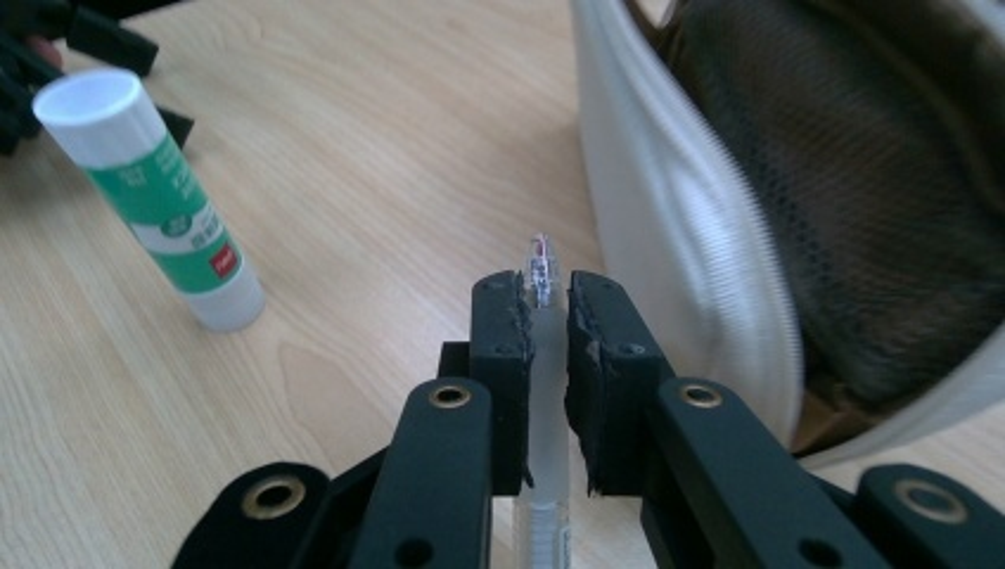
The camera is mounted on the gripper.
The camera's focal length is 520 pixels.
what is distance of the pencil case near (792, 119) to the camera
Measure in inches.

6.7 inches

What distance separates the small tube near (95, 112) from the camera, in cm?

13.1 centimeters

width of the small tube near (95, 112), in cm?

2.4 centimeters

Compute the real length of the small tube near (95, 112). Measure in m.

0.095 meters

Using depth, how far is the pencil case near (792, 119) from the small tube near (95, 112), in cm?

20.4 centimeters

